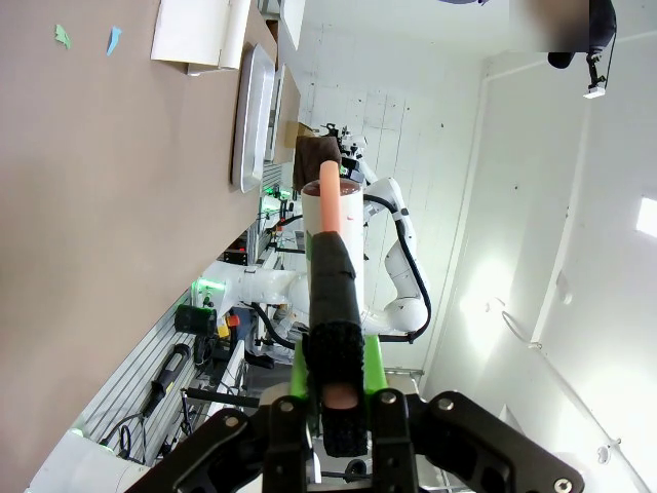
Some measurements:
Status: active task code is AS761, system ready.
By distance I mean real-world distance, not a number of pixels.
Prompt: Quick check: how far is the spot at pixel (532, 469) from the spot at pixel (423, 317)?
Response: roughly 112.3 cm

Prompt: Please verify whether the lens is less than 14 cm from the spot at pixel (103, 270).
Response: no

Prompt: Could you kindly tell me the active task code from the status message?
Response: The active task code is AS761.

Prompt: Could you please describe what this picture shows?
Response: It is a sideways view from a gripper in a white-walled workspace, with a white cylindrical object in front of the gripper, a brown tabletop holding a metal tray, and white robot arms in the background.

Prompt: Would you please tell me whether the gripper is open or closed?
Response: It appears to be closed around an object, though the view doesn't make this fully certain.

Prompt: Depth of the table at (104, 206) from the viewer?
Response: The depth is 31.9 cm.

